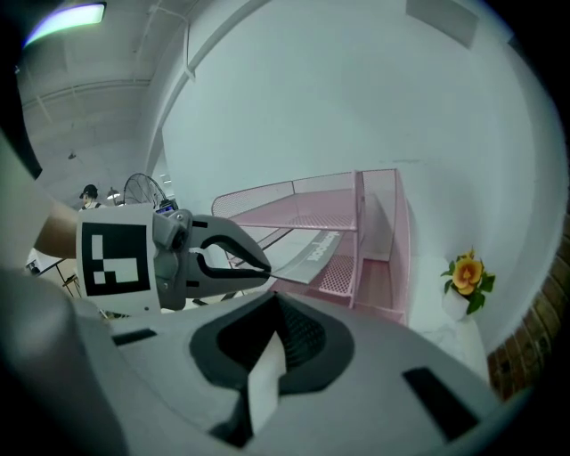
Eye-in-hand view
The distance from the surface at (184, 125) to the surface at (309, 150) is one hundred eight centimetres.
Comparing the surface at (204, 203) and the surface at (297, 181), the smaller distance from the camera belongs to the surface at (297, 181).
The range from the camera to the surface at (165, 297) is ten centimetres.
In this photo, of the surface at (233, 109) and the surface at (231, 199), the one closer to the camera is the surface at (231, 199).
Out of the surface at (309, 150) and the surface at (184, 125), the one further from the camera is the surface at (184, 125).
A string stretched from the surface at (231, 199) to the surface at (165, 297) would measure twenty centimetres.
